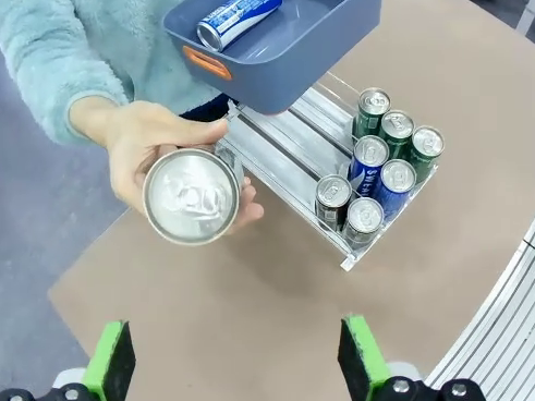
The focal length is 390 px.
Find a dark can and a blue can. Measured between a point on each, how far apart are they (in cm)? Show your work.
Dark can: at (333, 192), depth ~ 54.7 cm
Blue can: at (231, 20), depth ~ 49.9 cm
Offset in the image plane ~ 27.7 cm
Depth offset = 54.7 - 49.9 = 4.8 cm
Total distance = sqrt(offset in the image plane**2 + depth offset**2) = sqrt(27.7**2 + 4.8**2) = 28.1 cm
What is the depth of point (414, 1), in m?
0.81
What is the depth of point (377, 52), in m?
0.77
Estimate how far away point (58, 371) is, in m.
1.50
